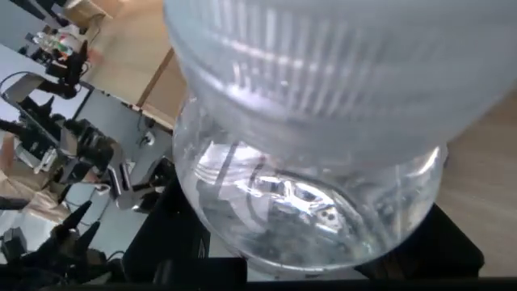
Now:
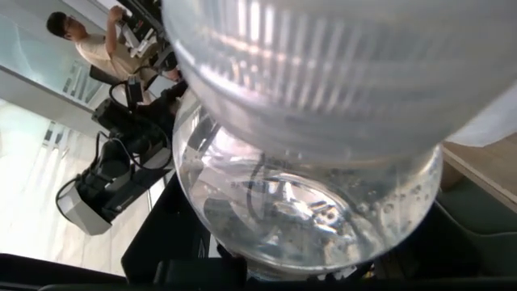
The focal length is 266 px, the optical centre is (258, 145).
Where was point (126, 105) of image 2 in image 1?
[5, 263]
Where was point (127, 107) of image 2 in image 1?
[6, 265]
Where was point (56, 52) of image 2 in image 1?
out of view
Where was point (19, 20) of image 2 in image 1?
out of view
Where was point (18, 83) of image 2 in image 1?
out of view
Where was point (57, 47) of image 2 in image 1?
out of view
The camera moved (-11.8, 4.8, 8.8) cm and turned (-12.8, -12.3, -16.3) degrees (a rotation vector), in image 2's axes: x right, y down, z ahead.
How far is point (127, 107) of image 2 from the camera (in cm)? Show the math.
Same point in image 1: (6, 265)
Lens distortion: small
Corrected for the turn = (6, 265) rotated by (12.8, 12.3, 16.3) degrees = (93, 134)
Shift in x = 93 − 127 = -34 px
Pixels from centre = 93 − 258 = -165 px
Depth = (focal length × move right − pixels from centre × move ahead) ÷ shift = (266 × (-11.8) − (-165) × 8.8) ÷ (-34) = (-3138.8 − (-1452)) ÷ (-34) = -1686.8 ÷ (-34) = 49.6 cm
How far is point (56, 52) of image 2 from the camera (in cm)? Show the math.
Same point in image 1: out of view, so can't triangulate
Estimated depth ≈ 248.4 cm
